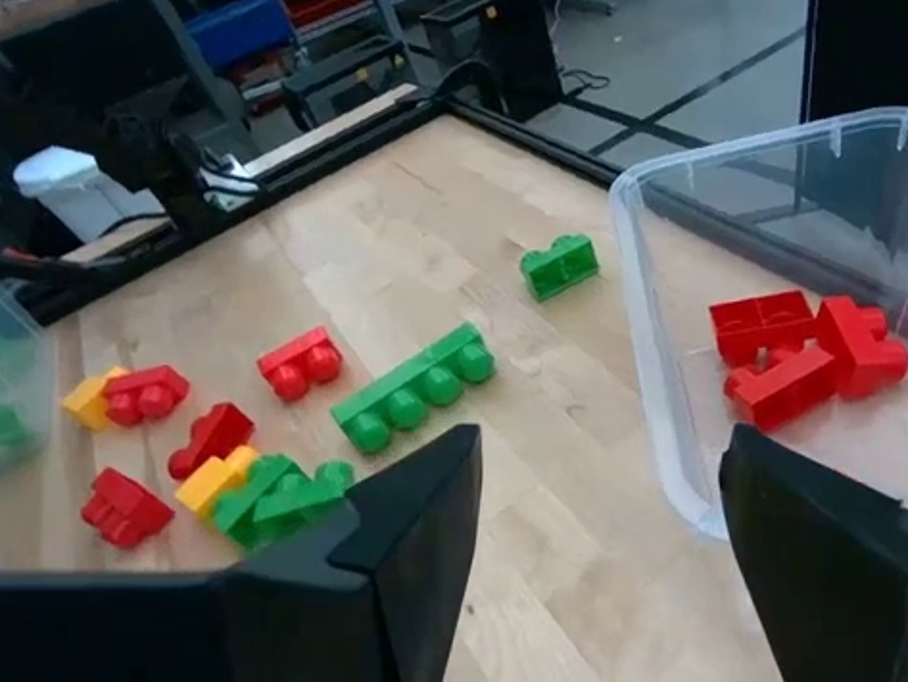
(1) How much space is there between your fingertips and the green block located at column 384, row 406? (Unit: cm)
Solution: Approximately 37.7 centimetres.
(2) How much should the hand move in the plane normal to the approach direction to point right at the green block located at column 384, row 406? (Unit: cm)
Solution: Left by 13.2 centimetres; down by 15.3 centimetres.
